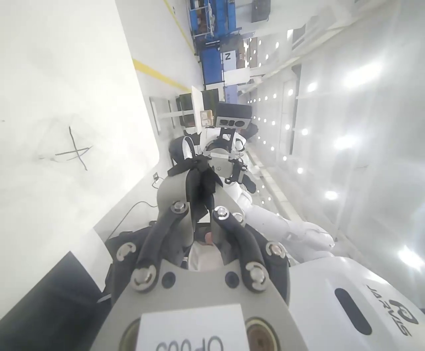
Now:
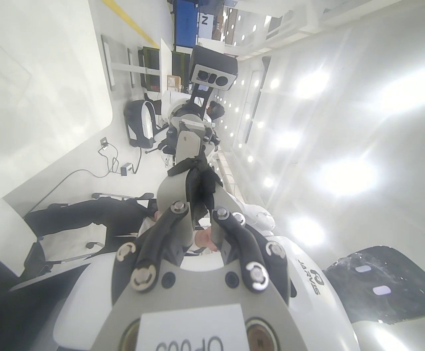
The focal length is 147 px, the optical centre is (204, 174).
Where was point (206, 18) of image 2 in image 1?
[228, 54]
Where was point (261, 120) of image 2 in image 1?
[304, 127]
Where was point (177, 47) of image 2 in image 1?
[206, 86]
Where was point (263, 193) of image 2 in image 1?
[327, 209]
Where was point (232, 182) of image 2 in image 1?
[284, 199]
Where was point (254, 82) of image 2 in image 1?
[288, 92]
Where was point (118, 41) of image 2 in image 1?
[161, 97]
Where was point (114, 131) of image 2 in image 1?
[163, 166]
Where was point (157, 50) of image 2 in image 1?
[190, 94]
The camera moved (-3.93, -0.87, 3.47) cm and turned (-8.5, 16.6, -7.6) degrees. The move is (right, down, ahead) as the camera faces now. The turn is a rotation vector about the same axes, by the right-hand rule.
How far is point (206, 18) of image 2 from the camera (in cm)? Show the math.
Match in image 1: (228, 54)
Lens distortion: small
Without the rotation = (228, 54) rotated by (8.5, -16.6, 7.6) degrees = (205, 18)
Disparity in x = 205 − 206 = -1 px, too small to triangulate
Depth by eye ≈ 472.0 cm
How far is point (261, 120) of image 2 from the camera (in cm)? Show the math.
Match in image 1: (304, 127)
Lens distortion: small
Without the rotation = (304, 127) rotated by (8.5, -16.6, 7.6) degrees = (260, 120)
Disparity in x = 260 − 261 = -1 px, too small to triangulate
Depth by eye ≈ 527.9 cm
